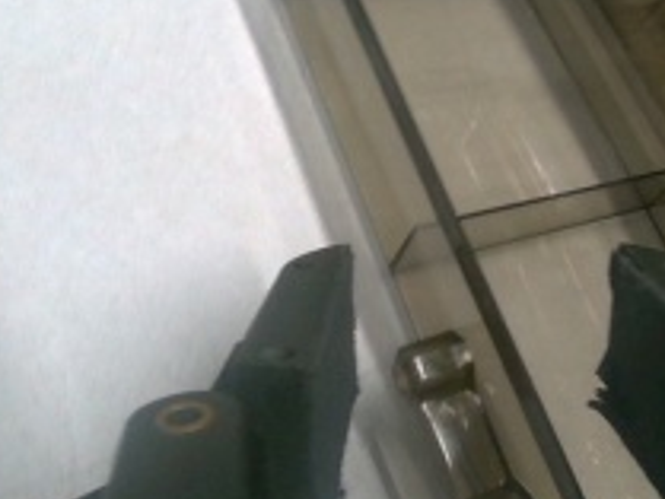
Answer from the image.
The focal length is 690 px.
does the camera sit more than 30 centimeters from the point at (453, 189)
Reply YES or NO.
NO
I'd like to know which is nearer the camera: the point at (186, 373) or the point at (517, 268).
point at (186, 373)
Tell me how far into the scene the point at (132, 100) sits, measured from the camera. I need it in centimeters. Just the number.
14.0
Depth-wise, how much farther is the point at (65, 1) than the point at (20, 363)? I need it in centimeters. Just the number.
3.4
